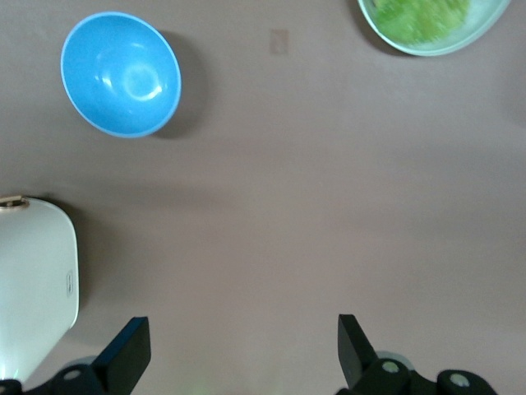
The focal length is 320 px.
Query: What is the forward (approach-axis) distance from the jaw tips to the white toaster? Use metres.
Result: 0.217 metres
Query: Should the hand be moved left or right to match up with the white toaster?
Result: left
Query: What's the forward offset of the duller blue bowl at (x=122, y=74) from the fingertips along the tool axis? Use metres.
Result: 0.258 metres
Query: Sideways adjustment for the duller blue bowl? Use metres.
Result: left: 0.173 metres
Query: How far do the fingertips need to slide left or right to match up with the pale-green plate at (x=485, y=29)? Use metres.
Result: right: 0.278 metres
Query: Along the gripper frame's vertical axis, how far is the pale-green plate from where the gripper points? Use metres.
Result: up: 0.252 metres
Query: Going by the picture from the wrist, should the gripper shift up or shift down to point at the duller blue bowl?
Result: up
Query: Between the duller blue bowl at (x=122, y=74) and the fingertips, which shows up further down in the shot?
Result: the fingertips
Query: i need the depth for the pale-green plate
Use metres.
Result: 0.386 metres
